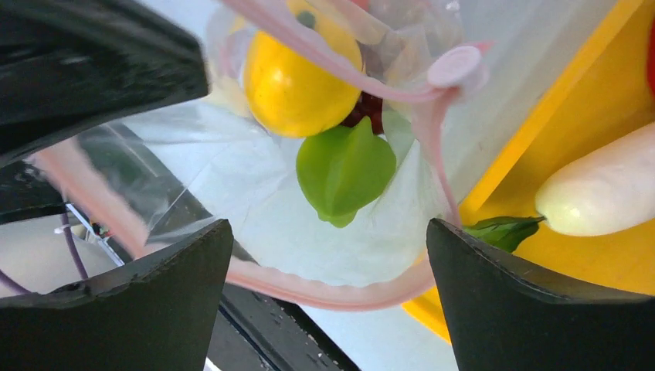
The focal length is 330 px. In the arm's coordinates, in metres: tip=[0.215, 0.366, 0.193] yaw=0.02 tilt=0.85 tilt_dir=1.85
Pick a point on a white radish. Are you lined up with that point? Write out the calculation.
White radish: at (596, 196)
Going straight down, the gripper lands at: (350, 211)
Gap right in the image: about 0.155 m
Gap up in the image: about 0.005 m
Image right, in the arm's axes = (cos(yaw), sin(yaw)) = (cos(0.02), sin(0.02)) = (1.000, 0.020)
Image up, in the arm's axes = (-sin(yaw), cos(yaw)) = (-0.020, 1.000)
Move = gap right * image right + gap up * image up = 0.155 * (1.000, 0.020) + 0.005 * (-0.020, 1.000) = (0.155, 0.008) m
Goal = tip + move = (0.215, 0.366) + (0.155, 0.008) = (0.370, 0.374) m
Distance to move = sqrt(0.155^2 + 0.008^2) = 0.155 m
Lined up (within 0.02 m)? 0.155 >= 0.02, so no
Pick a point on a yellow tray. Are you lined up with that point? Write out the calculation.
Yellow tray: at (596, 104)
Going straight down, the gripper lands at: (350, 211)
Gap right in the image: about 0.172 m
Gap up in the image: about 0.075 m
Image right, in the arm's axes = (cos(yaw), sin(yaw)) = (cos(0.02), sin(0.02)) = (1.000, 0.020)
Image up, in the arm's axes = (-sin(yaw), cos(yaw)) = (-0.020, 1.000)
Move = gap right * image right + gap up * image up = 0.172 * (1.000, 0.020) + 0.075 * (-0.020, 1.000) = (0.170, 0.078) m
Goal = tip + move = (0.215, 0.366) + (0.170, 0.078) = (0.385, 0.444) m
Distance to move = sqrt(0.170^2 + 0.078^2) = 0.187 m
Lined up (within 0.02 m)? 0.187 >= 0.02, so no
